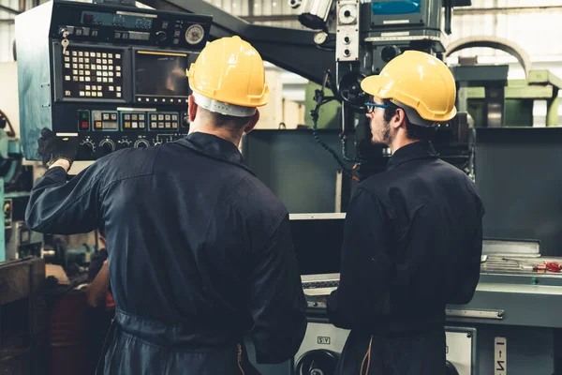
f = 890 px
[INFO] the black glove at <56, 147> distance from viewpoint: 105 in
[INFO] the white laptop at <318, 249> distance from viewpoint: 124 in
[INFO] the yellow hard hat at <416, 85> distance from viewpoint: 105 in
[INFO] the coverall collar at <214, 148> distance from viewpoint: 90 in
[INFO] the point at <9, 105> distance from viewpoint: 172 in
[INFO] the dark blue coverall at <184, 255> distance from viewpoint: 88 in
